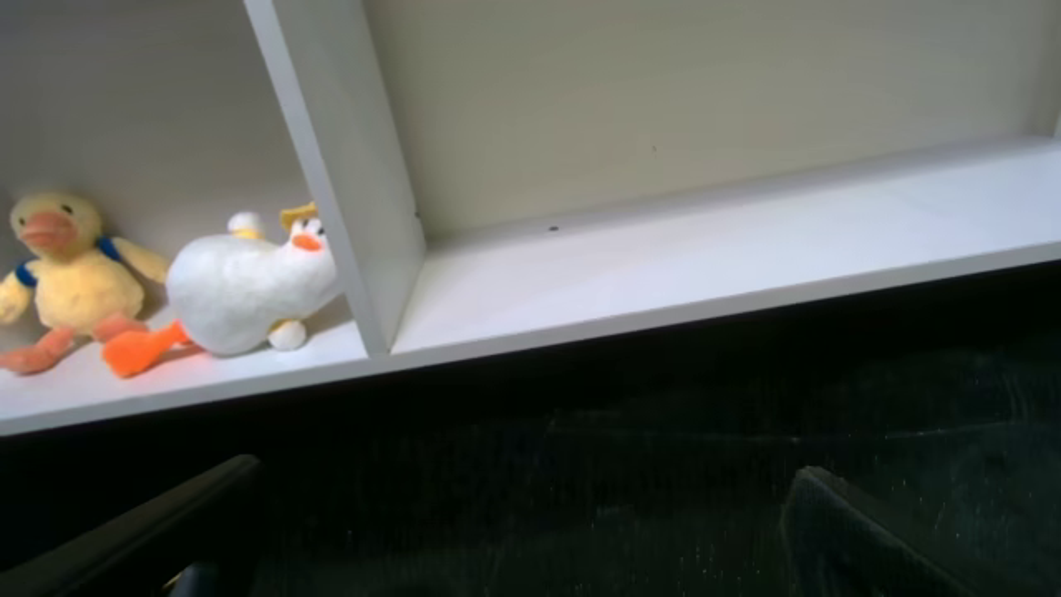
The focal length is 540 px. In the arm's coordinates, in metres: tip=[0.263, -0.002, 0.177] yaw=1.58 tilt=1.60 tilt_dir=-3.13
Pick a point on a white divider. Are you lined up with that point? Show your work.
White divider: at (340, 166)
Going straight down, the gripper lands: below the image
Gap right in the image ≈ -0.103 m
Gap up in the image ≈ 0.218 m
Image right, in the arm's axes = (cos(yaw), sin(yaw)) = (cos(1.58), sin(1.58)) = (-0.009, 1.000)
Image up, in the arm's axes = (-sin(yaw), cos(yaw)) = (-1.000, -0.009)
Move = gap right · image right + gap up · image up = -0.103 · (-0.009, 1.000) + 0.218 · (-1.000, -0.009) = (-0.217, -0.105) m
New position = tip + move = (0.263, -0.002) + (-0.217, -0.105) = (0.046, -0.107) m
Length of the move = √((-0.217)² + (-0.105)²) = 0.241 m
Lined up (within 0.02 m)? 0.241 ≥ 0.02, so no
